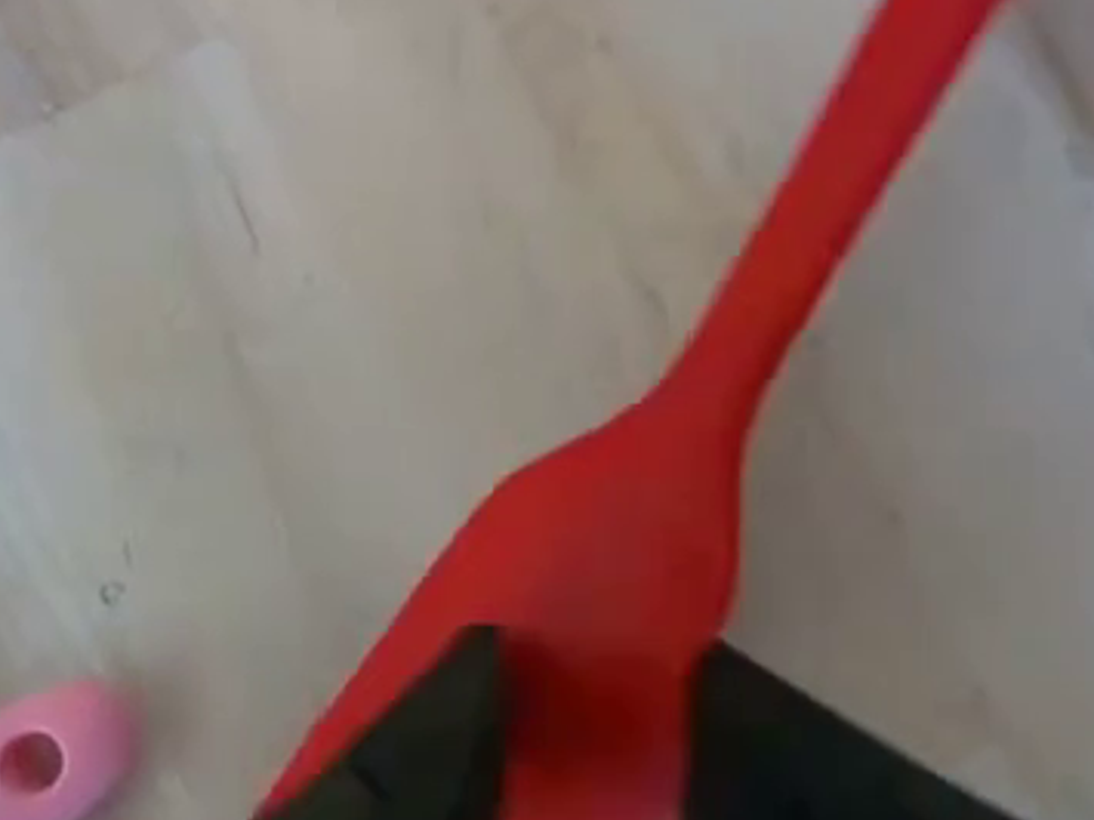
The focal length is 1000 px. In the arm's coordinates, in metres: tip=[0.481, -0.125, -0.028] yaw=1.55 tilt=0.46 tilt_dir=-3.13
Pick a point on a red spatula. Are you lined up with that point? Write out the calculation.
Red spatula: pixel (633, 565)
Where the gripper would land: (592, 671)
Offset right in the image ≈ 0.005 m
Offset up in the image ≈ 0.012 m
Image right, in the arm's axes = (cos(yaw), sin(yaw)) = (cos(1.55), sin(1.55)) = (0.021, 1.000)
Image up, in the arm's axes = (-sin(yaw), cos(yaw)) = (-1.000, 0.021)
Move = offset right × image right + offset up × image up = 0.005 × (0.021, 1.000) + 0.012 × (-1.000, 0.021) = (-0.012, 0.005) m
New position = tip + move = (0.481, -0.125) + (-0.012, 0.005) = (0.469, -0.120) m
Distance to move = √((-0.012)² + 0.005²) = 0.013 m
Lined up (within 0.02 m)? 0.013 < 0.02, so yes
